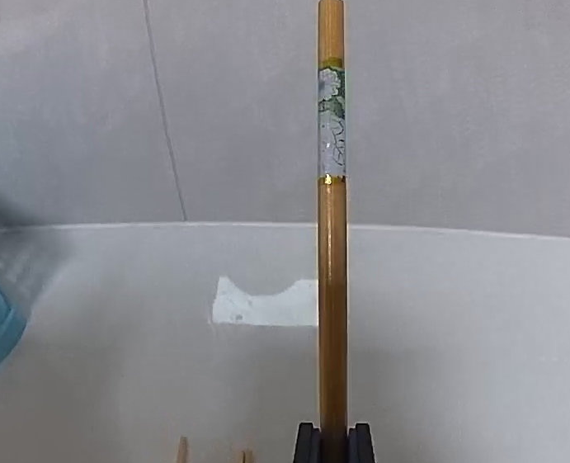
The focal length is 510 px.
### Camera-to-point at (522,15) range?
11.1 inches.

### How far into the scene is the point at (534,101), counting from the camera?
12.8 inches.

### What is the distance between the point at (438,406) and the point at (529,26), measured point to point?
10.2 inches.

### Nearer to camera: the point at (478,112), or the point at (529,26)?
The point at (529,26).

